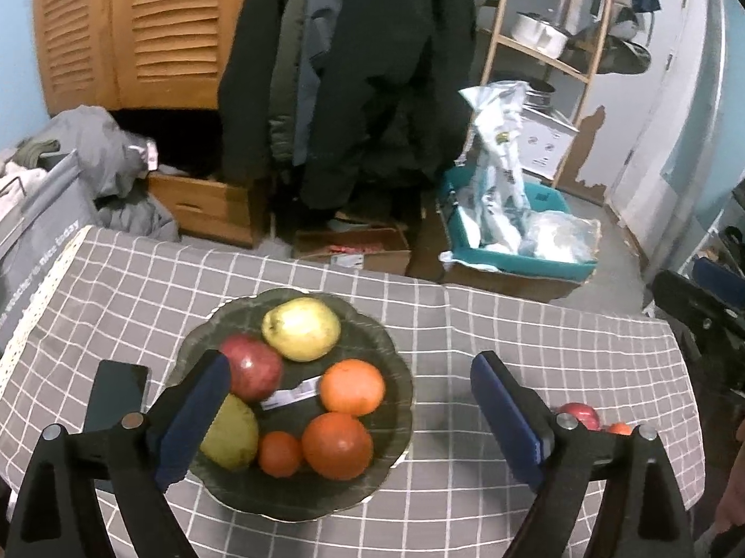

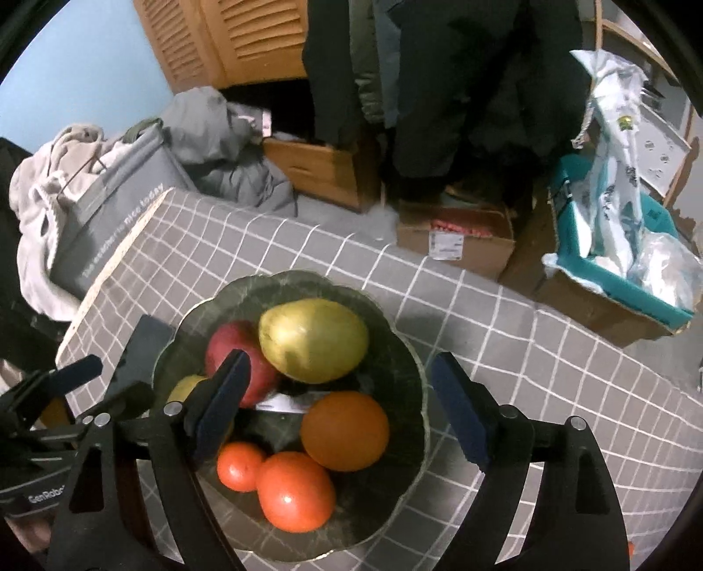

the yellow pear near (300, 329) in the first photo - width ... 6.8 cm
